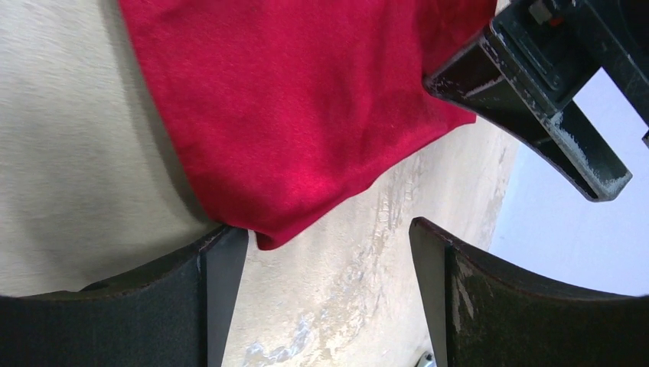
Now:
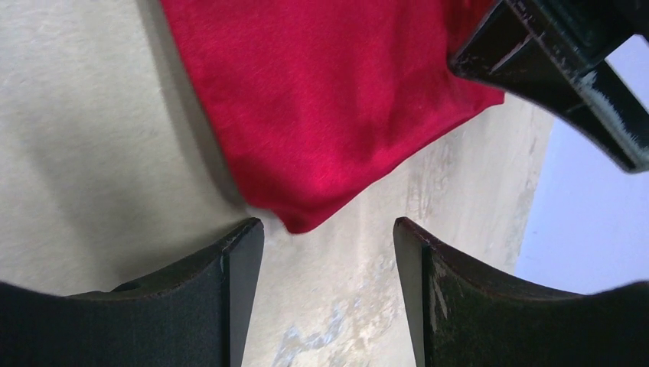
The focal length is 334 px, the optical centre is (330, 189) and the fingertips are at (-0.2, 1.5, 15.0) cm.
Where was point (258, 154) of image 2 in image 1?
[224, 170]
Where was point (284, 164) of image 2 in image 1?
[253, 180]
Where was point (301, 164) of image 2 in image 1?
[272, 180]
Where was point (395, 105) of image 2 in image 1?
[368, 123]
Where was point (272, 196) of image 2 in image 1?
[238, 212]
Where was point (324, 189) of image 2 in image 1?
[297, 203]
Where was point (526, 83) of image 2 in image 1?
[498, 110]
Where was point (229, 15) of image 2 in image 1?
[200, 30]
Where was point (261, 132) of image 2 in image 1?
[228, 149]
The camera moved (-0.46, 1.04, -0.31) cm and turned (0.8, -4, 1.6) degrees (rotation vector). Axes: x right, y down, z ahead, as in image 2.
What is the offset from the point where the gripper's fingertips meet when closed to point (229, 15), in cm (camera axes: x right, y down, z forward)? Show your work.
Same point in image 1: (200, 30)
Lens distortion: small
Without the rotation = (200, 30) rotated by (-0.8, 4, -1.6) degrees = (223, 43)
Shift in y = 43 - 15 = 28 px
Pixels from centre = 43 - 189 = -146 px
Depth = (focal length · move down - pixels from centre · move ahead) / shift = (334 · 1.04 - (-146) · (-0.31)) / 28 = (347.36 - 45.26) / 28 = 302.1 / 28 = 10.8 cm
Right of the camera = (x - centre x) · depth / focal length = (229 - 330) · 10.8 / 334 = -3.3 cm
Down from the camera = (y - centre y) · depth / focal length = (15 - 189) · 10.8 / 334 = -5.6 cm
From the fingertips = (right, down, depth) - fingertips = (-3.3, -5.6, 10.8) - (-0.2, 1.5, 15.0) = (-3.1, -7.1, -4.2) cm
Would the fingertips close on that exact spot? no
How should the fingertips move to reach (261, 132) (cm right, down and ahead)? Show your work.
Same point in image 1: (228, 149)
Lens distortion: small
Without the rotation = (228, 149) rotated by (-0.8, 4, -1.6) degrees = (252, 157)
Shift in y = 157 - 132 = 25 px
Pixels from centre = 157 - 189 = -32 px
Depth = (focal length · move down - pixels from centre · move ahead) / shift = (334 · 1.04 - (-32) · (-0.31)) / 25 = (347.36 - 9.92) / 25 = 337.44 / 25 = 13.5 cm
Right of the camera = (x - centre x) · depth / focal length = (261 - 330) · 13.5 / 334 = -2.8 cm
Down from the camera = (y - centre y) · depth / focal length = (132 - 189) · 13.5 / 334 = -2.3 cm
From the fingertips = (right, down, depth) - fingertips = (-2.8, -2.3, 13.5) - (-0.2, 1.5, 15.0) = (-2.6, -3.8, -1.5) cm
Would the fingertips close on that exact spot? no
